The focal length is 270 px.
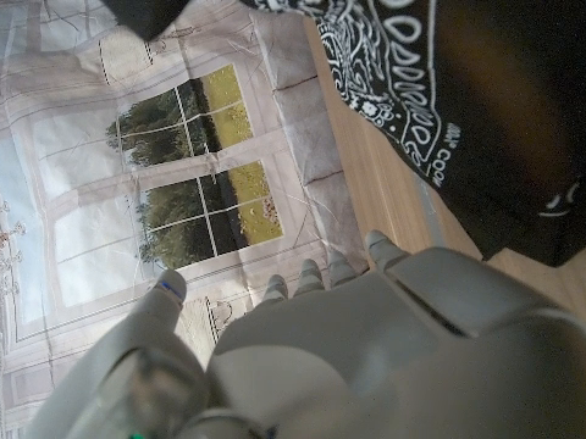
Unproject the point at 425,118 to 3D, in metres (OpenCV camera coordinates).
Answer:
(0.061, -0.043, 0.135)

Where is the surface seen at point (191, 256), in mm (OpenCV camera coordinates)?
(-180, 60, 460)

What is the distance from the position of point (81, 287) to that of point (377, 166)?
1.689ft

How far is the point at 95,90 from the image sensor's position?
1.779 feet

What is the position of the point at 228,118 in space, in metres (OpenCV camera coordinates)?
(-0.131, -0.186, 0.539)

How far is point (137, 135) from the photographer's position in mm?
513

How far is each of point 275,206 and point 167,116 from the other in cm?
28.2

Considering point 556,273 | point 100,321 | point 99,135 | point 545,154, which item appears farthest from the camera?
point 99,135

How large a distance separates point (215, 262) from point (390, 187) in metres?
0.302

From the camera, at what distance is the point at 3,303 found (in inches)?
19.27

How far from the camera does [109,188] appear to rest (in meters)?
0.469

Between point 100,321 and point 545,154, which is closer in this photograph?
point 545,154

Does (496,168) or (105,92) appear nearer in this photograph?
(496,168)

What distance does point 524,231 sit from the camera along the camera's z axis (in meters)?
0.141

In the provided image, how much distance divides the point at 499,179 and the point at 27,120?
0.744m

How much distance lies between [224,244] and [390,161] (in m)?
0.300

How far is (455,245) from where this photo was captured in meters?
0.226

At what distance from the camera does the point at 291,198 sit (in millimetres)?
512

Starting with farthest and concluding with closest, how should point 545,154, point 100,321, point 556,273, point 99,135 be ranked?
1. point 99,135
2. point 100,321
3. point 556,273
4. point 545,154

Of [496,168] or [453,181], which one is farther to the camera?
[453,181]

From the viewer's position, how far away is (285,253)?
487 millimetres

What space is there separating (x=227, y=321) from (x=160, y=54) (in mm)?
521

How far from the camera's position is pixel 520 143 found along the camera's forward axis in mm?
109
